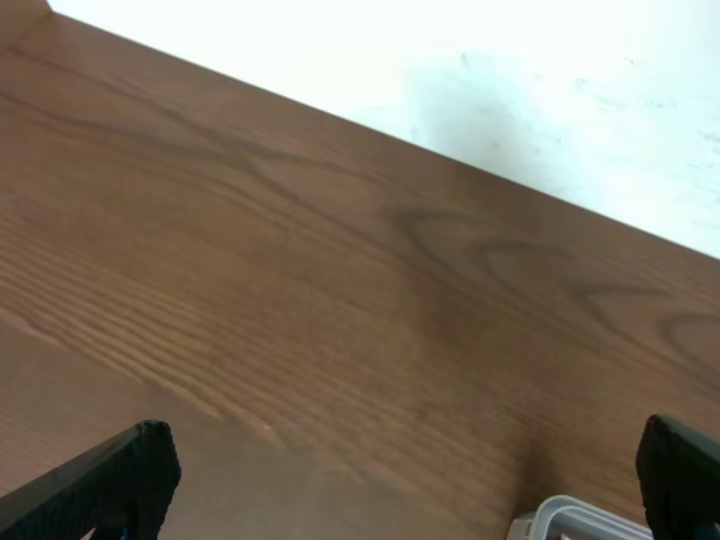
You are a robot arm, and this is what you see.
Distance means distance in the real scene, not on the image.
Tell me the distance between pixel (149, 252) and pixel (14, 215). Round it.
0.15 m
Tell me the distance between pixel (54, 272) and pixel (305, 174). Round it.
0.26 m
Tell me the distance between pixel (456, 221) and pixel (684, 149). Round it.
0.22 m
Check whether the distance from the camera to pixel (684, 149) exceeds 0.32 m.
yes
